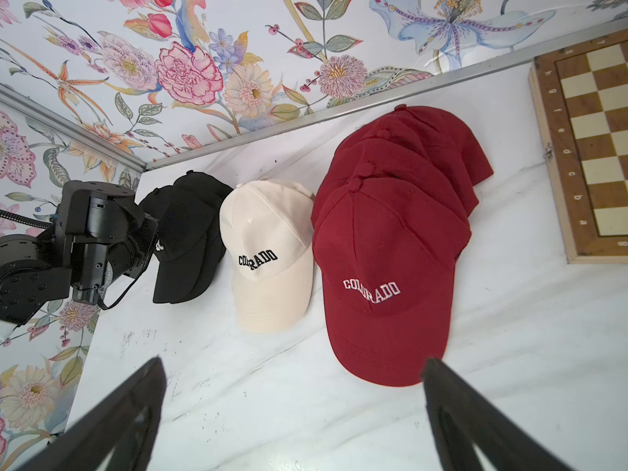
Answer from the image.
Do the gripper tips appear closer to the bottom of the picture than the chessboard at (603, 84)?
yes

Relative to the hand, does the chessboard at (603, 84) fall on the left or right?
right

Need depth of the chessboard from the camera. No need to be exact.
around 11 in

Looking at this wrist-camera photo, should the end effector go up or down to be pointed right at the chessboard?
up

